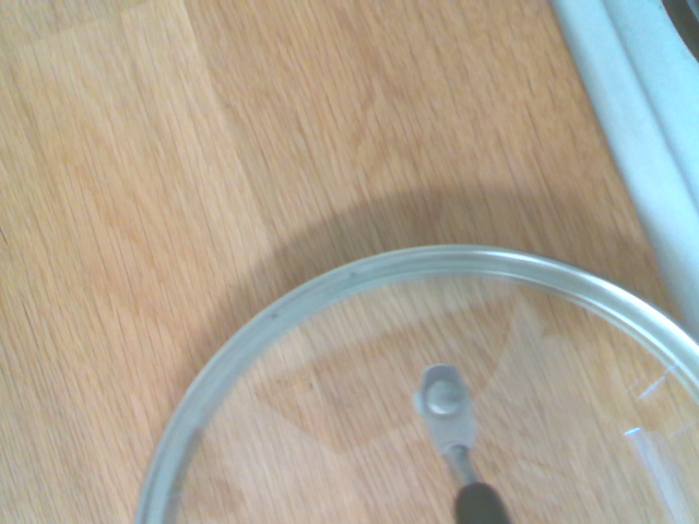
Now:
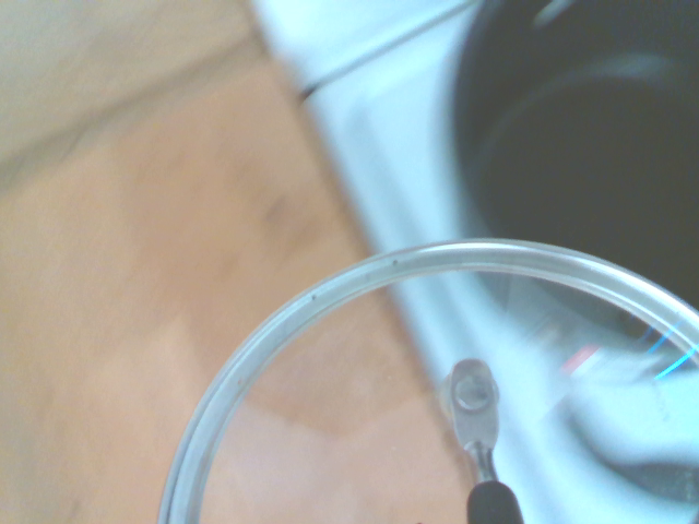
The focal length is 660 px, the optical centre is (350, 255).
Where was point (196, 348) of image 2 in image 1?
[218, 28]
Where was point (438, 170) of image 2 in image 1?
out of view
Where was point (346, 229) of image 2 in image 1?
out of view
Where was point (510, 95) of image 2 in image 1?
out of view
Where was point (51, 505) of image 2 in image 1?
out of view
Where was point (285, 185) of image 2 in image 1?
out of view
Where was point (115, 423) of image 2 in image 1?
[69, 130]
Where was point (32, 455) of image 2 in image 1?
out of view
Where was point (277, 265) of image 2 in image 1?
out of view
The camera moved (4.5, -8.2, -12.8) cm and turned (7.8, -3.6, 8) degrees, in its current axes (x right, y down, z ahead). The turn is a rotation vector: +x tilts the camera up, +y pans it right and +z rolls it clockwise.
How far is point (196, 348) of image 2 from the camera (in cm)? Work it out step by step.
Same point in image 1: (218, 28)
Lens distortion: small
With the camera's turn undone = (218, 28) rotated by (-7.8, 3.6, -8) degrees = (242, 143)
Disparity in y = 143 - 348 = -205 px
Pixels from centre = 143 - 255 = -112 px
Depth = (focal length × move down - pixels from centre × move ahead) / disparity = (660 × (-8.2) - (-112) × (-12.8)) / (-205) = (-5412 - 1433.6) / (-205) = -6845.6 / (-205) = 33.4 cm
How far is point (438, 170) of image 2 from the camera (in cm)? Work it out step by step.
Same point in image 1: out of view, so can't triangulate
Depth ≈ 34.5 cm
